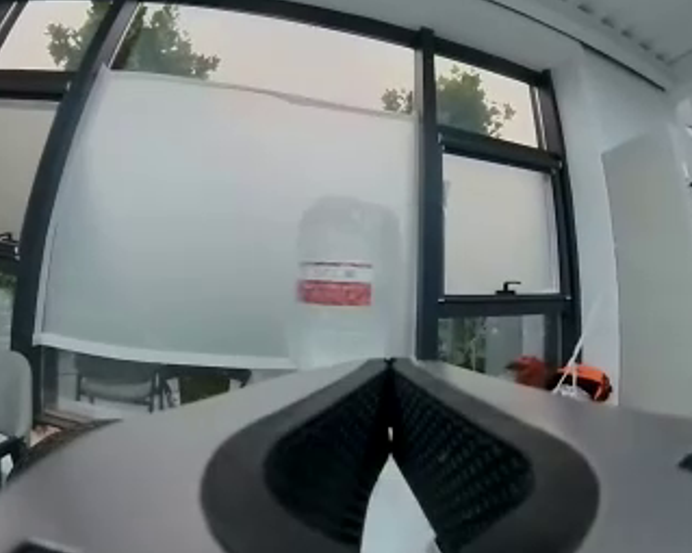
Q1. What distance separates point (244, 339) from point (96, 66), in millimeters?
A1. Roughly 1433 mm in a straight line.

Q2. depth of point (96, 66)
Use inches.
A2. About 45 in.

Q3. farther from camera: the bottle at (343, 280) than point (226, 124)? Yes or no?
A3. no

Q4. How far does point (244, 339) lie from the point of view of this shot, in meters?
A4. Looks like 1.33 m.

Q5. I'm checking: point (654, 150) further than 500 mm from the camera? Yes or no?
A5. yes

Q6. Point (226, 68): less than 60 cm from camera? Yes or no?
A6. no

